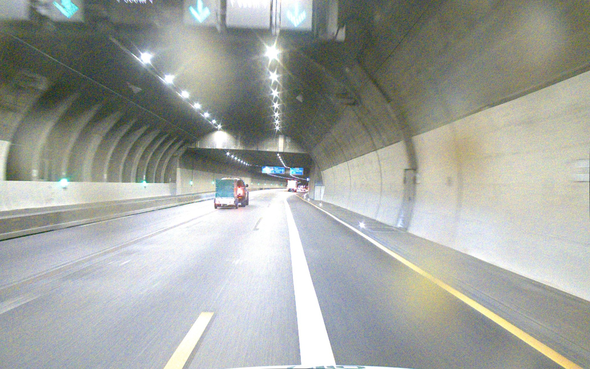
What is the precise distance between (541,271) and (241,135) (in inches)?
1940

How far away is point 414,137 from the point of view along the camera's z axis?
15775mm

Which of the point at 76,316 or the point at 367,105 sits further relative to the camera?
the point at 367,105

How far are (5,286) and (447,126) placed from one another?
33.3 feet

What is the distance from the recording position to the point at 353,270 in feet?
30.8

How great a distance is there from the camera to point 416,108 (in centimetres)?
1446

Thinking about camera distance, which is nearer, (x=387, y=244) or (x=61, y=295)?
(x=61, y=295)

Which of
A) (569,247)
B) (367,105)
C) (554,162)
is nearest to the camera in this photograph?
(569,247)

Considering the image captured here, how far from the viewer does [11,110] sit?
2100 centimetres

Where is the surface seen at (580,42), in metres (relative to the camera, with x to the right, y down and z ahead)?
(3.78, -1.78, 6.68)

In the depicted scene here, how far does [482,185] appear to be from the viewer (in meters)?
11.0

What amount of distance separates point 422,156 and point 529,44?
25.5ft

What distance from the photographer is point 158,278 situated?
8.23m

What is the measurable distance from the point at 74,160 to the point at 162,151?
679 inches

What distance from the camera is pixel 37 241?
12.8 m

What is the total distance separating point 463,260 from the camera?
10.5m

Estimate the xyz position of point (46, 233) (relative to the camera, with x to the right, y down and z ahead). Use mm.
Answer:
(-7495, 1470, 14699)

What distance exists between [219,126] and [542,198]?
47573mm

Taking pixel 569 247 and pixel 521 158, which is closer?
pixel 569 247

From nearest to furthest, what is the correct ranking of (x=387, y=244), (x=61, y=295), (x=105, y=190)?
(x=61, y=295), (x=387, y=244), (x=105, y=190)

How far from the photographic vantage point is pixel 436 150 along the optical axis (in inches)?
553

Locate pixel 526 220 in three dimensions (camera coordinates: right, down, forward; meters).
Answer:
(4.08, 0.67, 8.92)

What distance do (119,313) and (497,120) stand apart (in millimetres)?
7679
